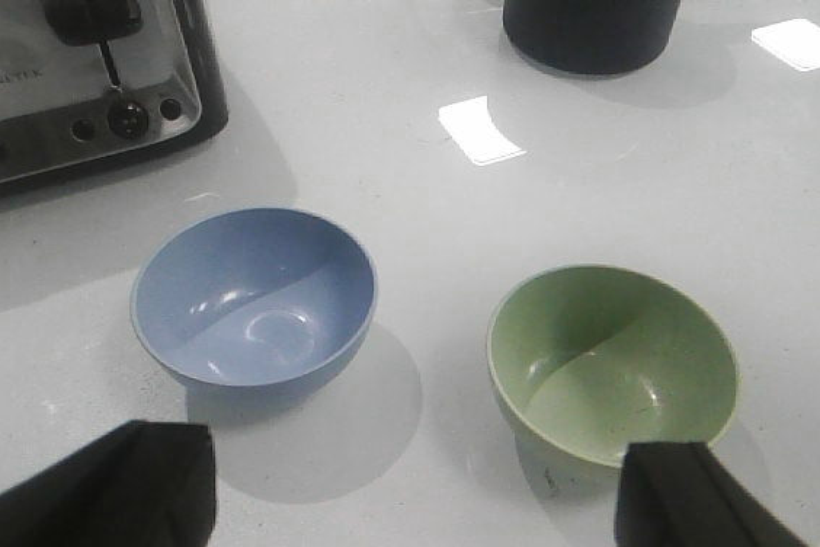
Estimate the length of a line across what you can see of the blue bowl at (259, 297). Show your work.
Actual span ≈ 13.3 cm
Opposite edges: (133, 290), (374, 305)
Span in pixels = √((374 − 133)² + (305 − 290)²) = 241 px
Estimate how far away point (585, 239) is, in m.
0.520
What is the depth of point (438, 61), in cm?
66.7
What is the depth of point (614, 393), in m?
0.424
